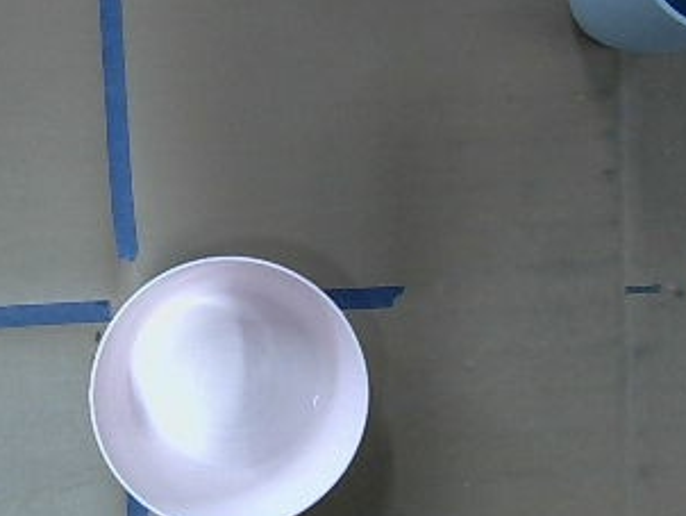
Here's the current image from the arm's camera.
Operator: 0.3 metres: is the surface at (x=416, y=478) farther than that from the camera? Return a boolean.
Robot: true
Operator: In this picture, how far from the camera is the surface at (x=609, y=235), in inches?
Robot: 20.0 inches
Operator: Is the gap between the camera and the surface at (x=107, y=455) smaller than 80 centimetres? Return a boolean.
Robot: true
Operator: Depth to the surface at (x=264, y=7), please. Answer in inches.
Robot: 19.1 inches
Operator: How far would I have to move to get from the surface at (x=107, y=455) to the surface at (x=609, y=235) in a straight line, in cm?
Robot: 25.5 centimetres
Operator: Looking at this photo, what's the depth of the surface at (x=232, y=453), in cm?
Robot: 48.9 centimetres
